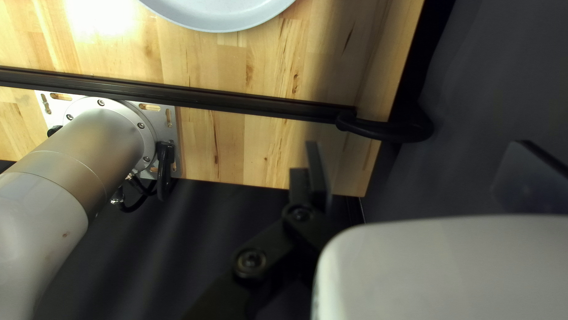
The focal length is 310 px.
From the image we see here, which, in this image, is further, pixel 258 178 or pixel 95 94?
pixel 258 178

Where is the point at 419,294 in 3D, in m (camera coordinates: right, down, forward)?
(0.027, 0.027, 0.062)

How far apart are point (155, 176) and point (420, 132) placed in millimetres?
380

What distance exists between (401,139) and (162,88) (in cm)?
30.6

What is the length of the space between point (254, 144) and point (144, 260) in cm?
31.6

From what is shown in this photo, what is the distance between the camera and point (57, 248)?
0.930 ft

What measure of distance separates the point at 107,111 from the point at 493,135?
1.529ft

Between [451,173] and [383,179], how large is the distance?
0.656 feet

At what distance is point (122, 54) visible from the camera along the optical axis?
388 mm

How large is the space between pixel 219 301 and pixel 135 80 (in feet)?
1.279

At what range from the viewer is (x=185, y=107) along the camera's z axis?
1.316 feet

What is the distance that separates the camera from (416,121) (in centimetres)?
40.4

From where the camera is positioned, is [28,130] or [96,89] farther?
[28,130]

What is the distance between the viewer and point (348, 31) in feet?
1.173

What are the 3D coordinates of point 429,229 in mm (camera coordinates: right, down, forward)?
(36, 17, 76)

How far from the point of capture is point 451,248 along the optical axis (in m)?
0.071

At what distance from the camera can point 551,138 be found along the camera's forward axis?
0.281 m

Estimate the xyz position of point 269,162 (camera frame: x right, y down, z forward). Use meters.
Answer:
(-0.018, 0.007, 0.467)

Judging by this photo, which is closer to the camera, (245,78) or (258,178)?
(245,78)

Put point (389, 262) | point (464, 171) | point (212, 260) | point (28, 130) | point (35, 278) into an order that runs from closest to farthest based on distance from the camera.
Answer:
point (389, 262), point (35, 278), point (464, 171), point (28, 130), point (212, 260)

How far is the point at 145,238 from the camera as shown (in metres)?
0.600

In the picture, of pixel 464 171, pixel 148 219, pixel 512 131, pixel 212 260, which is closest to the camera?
pixel 512 131

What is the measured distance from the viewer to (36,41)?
385 mm
